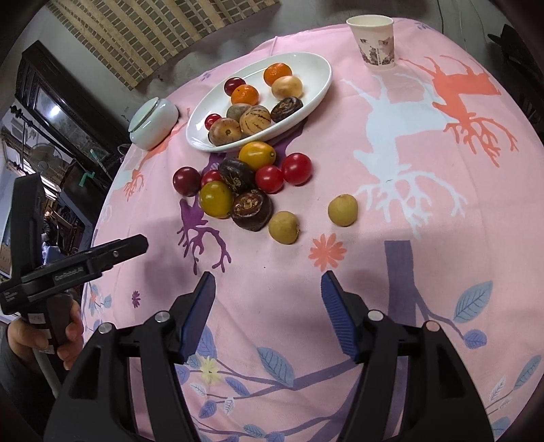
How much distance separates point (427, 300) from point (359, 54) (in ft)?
1.24

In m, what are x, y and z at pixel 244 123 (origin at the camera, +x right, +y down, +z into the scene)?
(-0.032, -0.122, 0.238)

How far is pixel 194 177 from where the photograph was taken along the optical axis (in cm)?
26.7

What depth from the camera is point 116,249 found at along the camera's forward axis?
0.14 m

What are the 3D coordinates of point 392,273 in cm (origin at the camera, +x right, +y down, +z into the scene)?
(9.7, 4.0, 14.2)

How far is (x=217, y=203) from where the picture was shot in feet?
0.71

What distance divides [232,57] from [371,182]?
1028mm

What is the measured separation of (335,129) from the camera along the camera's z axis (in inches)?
8.57

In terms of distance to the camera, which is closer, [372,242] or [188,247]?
[372,242]

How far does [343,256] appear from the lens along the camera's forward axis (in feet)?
0.54

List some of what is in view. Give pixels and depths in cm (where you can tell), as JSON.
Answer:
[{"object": "patterned paper cup", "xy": [374, 41]}, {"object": "dark red plum", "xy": [186, 181], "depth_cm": 26.2}, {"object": "pale green lidded jar", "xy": [154, 119], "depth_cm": 37.6}, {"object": "yellow-green fruit", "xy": [216, 199], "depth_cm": 21.4}, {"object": "white oval plate", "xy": [320, 65], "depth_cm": 25.1}]

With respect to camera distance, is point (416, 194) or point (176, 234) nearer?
point (416, 194)

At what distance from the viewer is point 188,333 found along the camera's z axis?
0.07 metres

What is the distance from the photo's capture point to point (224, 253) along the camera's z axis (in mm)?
216

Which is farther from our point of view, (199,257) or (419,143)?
(199,257)

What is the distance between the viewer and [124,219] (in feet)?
1.17

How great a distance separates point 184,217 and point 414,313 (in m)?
0.27

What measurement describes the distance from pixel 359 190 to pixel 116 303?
40.6 cm
